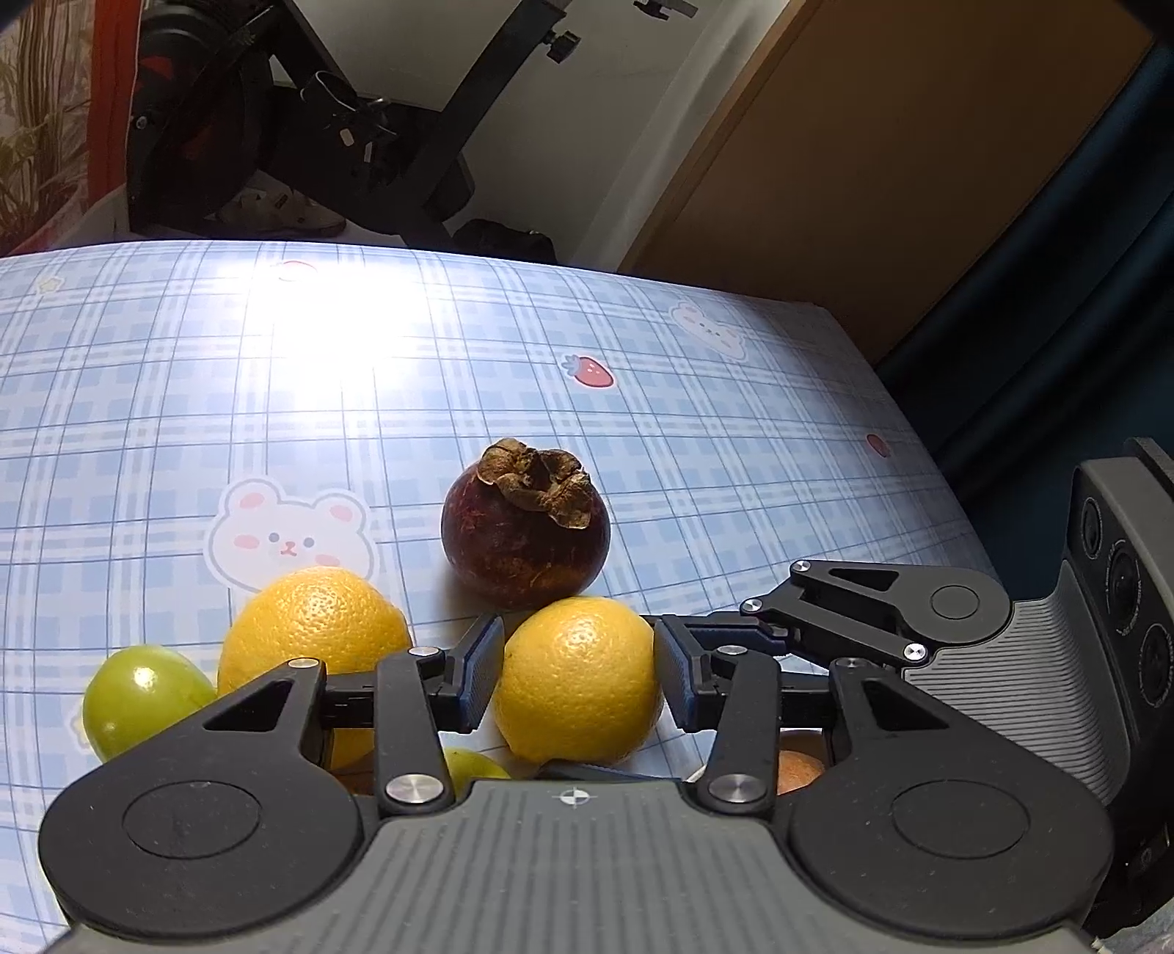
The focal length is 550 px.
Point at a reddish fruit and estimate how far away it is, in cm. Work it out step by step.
Position in the image: (523, 521)
Edge pixels: (453, 568), (591, 484)
Apparent size = sqrt((591 - 453)^2 + (568 - 484)^2) = 162 px
Physical size ≈ 5.5 cm
Depth = focal length * physical size / apparent size = 550 * 5.5 / 162 = 18.7 cm
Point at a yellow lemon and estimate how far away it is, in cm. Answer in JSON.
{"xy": [328, 614], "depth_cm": 12.9}
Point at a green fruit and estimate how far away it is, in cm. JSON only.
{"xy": [144, 687], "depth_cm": 10.1}
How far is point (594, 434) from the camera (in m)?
0.282
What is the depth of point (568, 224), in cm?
112.3
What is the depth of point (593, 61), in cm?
81.0
